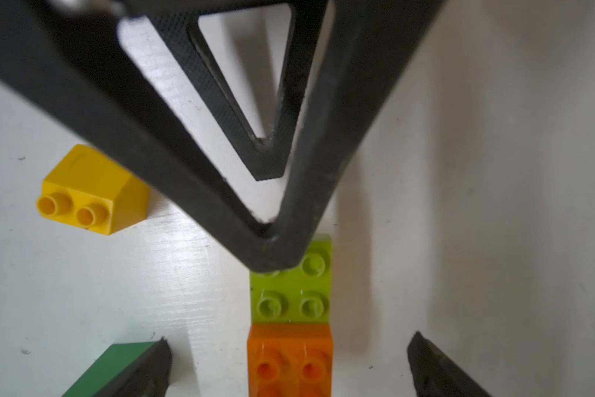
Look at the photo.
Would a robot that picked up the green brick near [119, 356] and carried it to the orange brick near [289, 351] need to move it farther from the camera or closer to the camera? Closer.
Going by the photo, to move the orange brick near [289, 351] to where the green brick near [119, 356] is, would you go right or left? Left.
